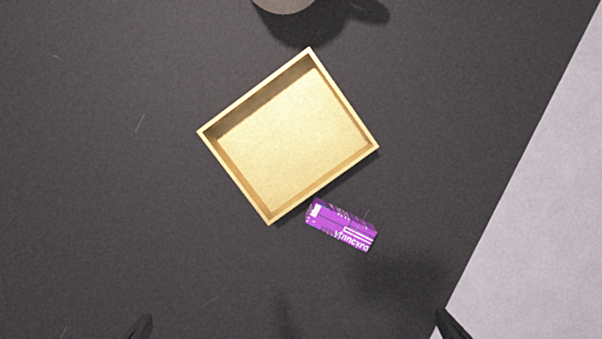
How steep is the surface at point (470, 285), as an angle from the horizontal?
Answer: ~0°
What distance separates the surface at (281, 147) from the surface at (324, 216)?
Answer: ~3 inches
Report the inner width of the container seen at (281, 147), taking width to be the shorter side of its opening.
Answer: ~3 inches
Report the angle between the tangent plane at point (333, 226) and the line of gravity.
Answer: ~90°
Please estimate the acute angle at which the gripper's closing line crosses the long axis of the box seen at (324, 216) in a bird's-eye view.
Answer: ~27°
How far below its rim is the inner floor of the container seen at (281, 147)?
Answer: ~1 inch
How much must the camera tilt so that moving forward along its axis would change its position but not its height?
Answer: ~82°
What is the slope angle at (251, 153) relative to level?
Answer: ~0°
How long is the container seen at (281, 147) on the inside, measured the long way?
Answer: ~4 inches
